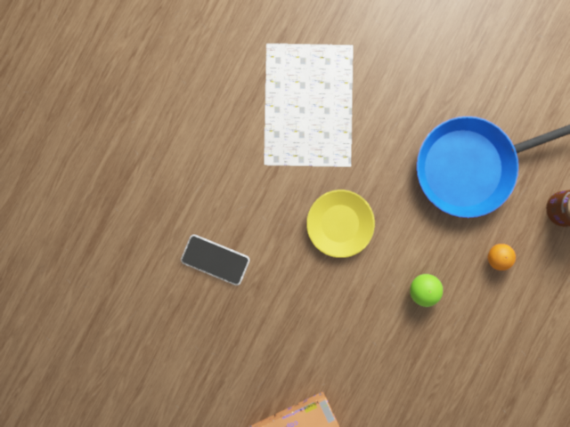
Input: Please report the distance between the lens and the pan @ (472, 165). [metres] Leave out the unit.
Output: 1.64
Input: How far from the camera would you say the phone @ (215, 260) is (metres)? Leave out the unit.
Output: 1.63
Input: Compute the depth of the plate @ (340, 223) in camera coordinates. [metres] Leave out the unit.
Output: 1.64
Input: What's the z-distance of the spot at (547, 207) from the camera (metres)? Leave out the unit.
Output: 1.63
Input: Give me the depth of the spot at (267, 418). [metres] Leave out the unit.
Output: 1.62
Input: Estimate the camera's range to the spot at (412, 127). [metres] Leave out the unit.
Output: 1.65
Input: How far does the spot at (92, 224) lie from the point of view of this shot (metres)? Leave out the unit.
Output: 1.64
